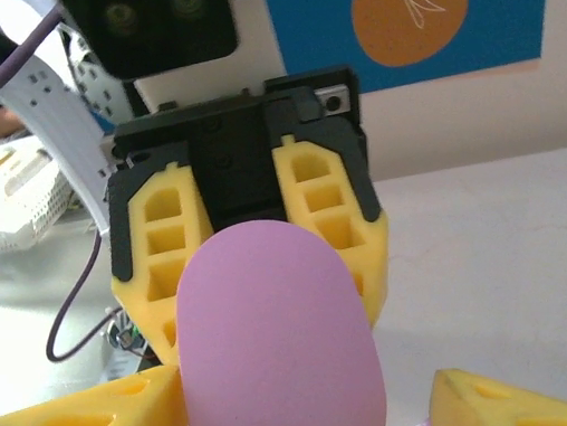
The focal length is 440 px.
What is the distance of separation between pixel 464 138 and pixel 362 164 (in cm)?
66.7

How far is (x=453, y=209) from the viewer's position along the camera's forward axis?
604 millimetres

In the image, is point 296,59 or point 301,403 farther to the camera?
point 296,59

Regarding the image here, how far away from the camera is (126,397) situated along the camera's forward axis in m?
0.076

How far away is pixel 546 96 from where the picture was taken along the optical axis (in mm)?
677

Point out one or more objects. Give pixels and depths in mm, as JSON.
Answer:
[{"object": "pink charging case", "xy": [280, 355], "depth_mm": 83}]

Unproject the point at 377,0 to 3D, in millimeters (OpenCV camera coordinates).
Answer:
(134, -299, 622)

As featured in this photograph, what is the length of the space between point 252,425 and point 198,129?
10.4 centimetres

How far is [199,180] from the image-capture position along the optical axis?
0.164 metres

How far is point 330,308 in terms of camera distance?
89 millimetres

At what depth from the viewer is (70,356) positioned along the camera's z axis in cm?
55.1

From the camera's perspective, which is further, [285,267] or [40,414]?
[285,267]

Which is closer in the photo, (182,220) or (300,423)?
(300,423)

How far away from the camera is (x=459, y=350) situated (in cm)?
41.9

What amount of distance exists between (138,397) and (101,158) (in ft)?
1.334

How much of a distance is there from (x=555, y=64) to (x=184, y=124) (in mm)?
694

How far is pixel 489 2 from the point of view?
610 millimetres

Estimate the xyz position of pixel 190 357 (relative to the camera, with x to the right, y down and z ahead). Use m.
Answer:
(-0.018, 0.027, 0.083)
